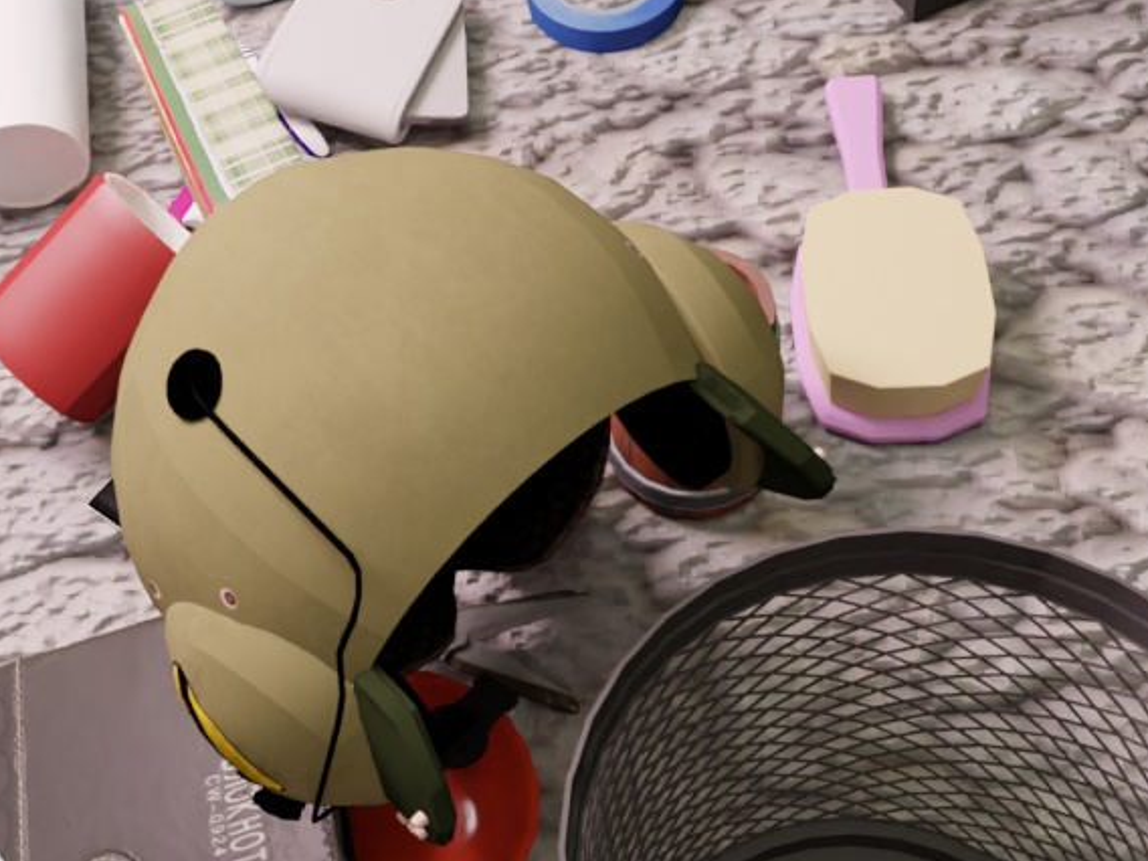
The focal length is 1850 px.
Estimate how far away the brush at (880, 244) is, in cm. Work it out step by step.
Edge pixels: (875, 78), (875, 444)
Actual size across the line of sight ≈ 18.0 cm
Size in pixels = 444 − 78 = 366 px
Distance from the camera = focal length × actual size ÷ size in pixels = 1850 × 18.0 ÷ 366 = 91.0 cm
